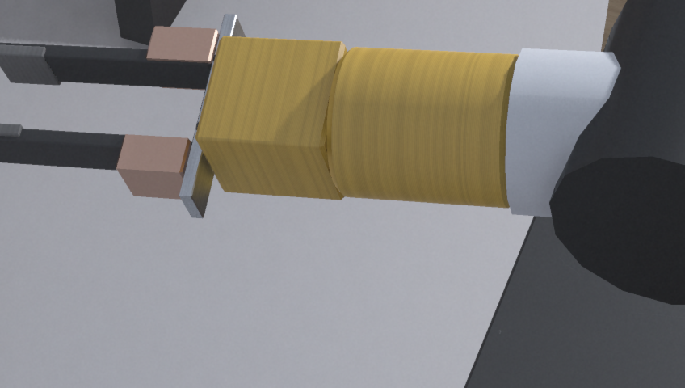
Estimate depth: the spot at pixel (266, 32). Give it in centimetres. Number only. 242.9
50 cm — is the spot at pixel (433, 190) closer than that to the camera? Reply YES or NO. NO.
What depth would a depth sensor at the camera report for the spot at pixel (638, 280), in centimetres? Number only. 70.4
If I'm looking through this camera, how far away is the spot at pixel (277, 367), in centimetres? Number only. 209.6
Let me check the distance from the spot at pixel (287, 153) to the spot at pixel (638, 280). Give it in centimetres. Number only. 15.4
